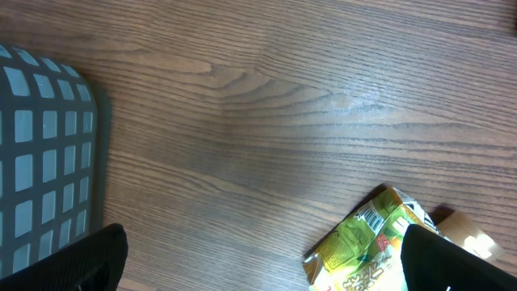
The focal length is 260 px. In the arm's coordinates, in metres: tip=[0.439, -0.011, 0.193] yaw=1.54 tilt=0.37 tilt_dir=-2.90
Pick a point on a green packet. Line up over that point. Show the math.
Green packet: at (352, 263)
Where the gripper would land: (276, 158)
Error right in the image ≈ 0.078 m
Error up in the image ≈ -0.097 m
Image right, in the arm's axes = (cos(yaw), sin(yaw)) = (cos(1.54), sin(1.54)) = (0.031, 1.000)
Image up, in the arm's axes = (-sin(yaw), cos(yaw)) = (-1.000, 0.031)
Move = error right · image right + error up · image up = 0.078 · (0.031, 1.000) + (-0.097) · (-1.000, 0.031) = (0.099, 0.075) m
Goal = tip + move = (0.439, -0.011) + (0.099, 0.075) = (0.538, 0.064) m
Length of the move = √(0.099² + 0.075²) = 0.124 m
Lined up to begin with (within 0.02 m)? 0.124 ≥ 0.02, so no
